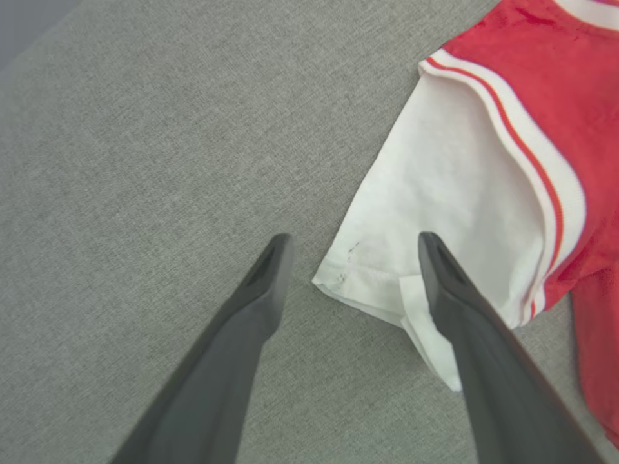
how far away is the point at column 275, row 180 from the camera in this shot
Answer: ~176 millimetres
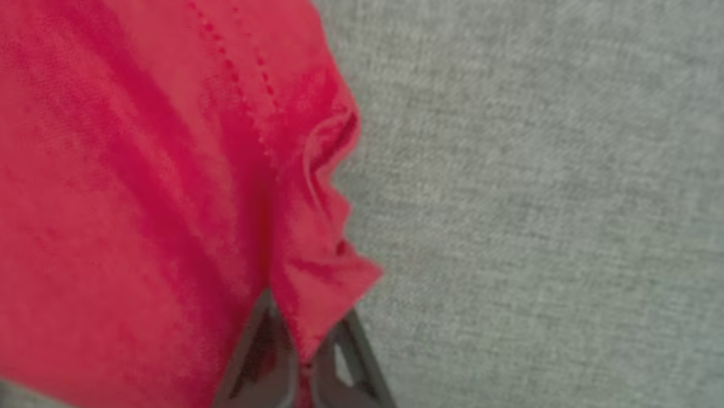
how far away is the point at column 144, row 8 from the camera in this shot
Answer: ~114 millimetres
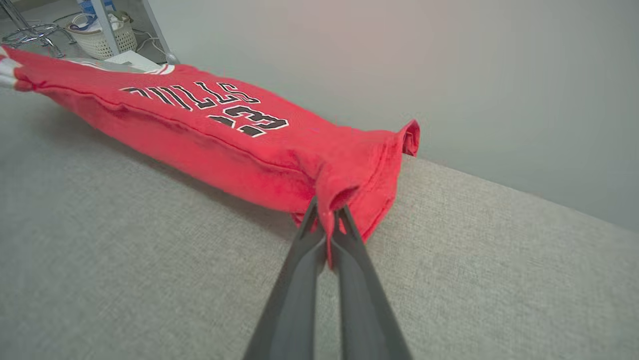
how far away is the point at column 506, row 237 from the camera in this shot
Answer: ~192 millimetres
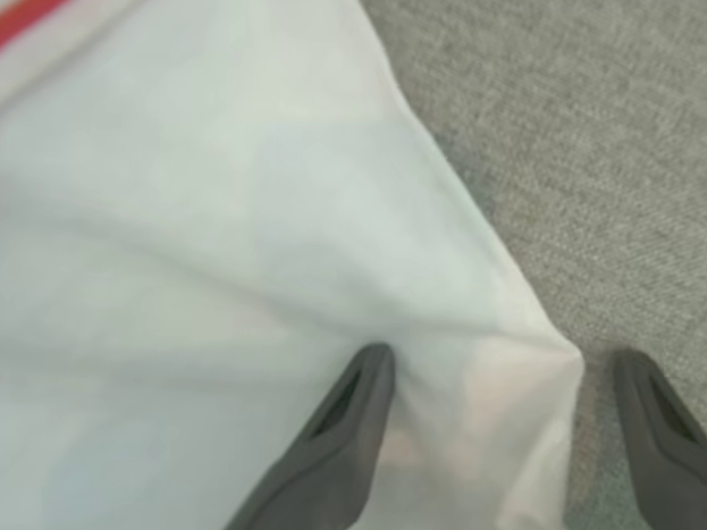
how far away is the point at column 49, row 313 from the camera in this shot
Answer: ~97 millimetres
